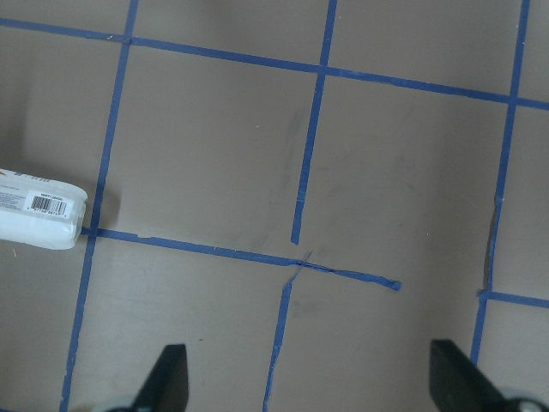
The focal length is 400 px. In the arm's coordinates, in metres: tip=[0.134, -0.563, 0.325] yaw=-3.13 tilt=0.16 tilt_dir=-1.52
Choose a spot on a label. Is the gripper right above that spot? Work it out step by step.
Label: at (39, 202)
Where the gripper would land: (289, 272)
Gap right in the image ≈ -0.266 m
Gap up in the image ≈ 0.085 m
Image right, in the arm's axes = (cos(yaw), sin(yaw)) = (cos(-3.13), sin(-3.13)) = (-1.000, -0.012)
Image up, in the arm's axes = (-sin(yaw), cos(yaw)) = (0.012, -1.000)
Move = gap right · image right + gap up · image up = -0.266 · (-1.000, -0.012) + 0.085 · (0.012, -1.000) = (0.267, -0.082) m
Goal = tip + move = (0.134, -0.563) + (0.267, -0.082) = (0.401, -0.645) m
Length of the move = √(0.267² + (-0.082)²) = 0.279 m
Lined up (within 0.02 m)? 0.279 ≥ 0.02, so no
